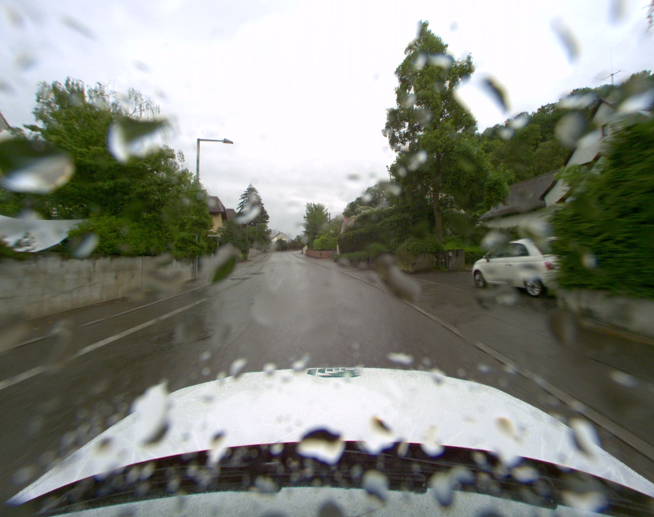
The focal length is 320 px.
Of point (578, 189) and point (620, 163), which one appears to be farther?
point (578, 189)

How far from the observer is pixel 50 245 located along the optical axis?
9.31 meters

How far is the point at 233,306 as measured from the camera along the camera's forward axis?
9.15m

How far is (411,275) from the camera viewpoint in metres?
15.5

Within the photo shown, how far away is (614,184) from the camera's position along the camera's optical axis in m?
4.94

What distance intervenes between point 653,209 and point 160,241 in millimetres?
14252

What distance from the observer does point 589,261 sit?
18.5ft

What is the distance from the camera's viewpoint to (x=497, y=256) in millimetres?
9534

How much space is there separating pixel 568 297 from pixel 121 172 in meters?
13.4

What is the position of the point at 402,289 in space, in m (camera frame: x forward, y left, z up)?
(10.66, -2.51, -1.00)

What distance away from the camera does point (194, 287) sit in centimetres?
1483

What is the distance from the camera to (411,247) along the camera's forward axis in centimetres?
1753

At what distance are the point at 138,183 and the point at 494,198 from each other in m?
20.8

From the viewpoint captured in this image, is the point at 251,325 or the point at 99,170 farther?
the point at 99,170

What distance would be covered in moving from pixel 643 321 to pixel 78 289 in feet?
40.6

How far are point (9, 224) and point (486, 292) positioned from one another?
14072 mm

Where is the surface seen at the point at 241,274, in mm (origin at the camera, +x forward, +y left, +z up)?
(21913, 5839, -1088)

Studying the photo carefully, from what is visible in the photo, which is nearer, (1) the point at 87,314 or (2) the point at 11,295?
(2) the point at 11,295

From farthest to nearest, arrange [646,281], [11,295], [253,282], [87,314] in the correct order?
1. [253,282]
2. [87,314]
3. [11,295]
4. [646,281]

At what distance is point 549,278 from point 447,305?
2.13 meters

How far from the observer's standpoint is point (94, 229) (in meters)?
10.3

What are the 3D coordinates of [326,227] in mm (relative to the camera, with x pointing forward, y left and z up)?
(64808, 180, 6259)

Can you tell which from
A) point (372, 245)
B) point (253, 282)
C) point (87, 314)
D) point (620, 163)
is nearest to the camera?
point (620, 163)
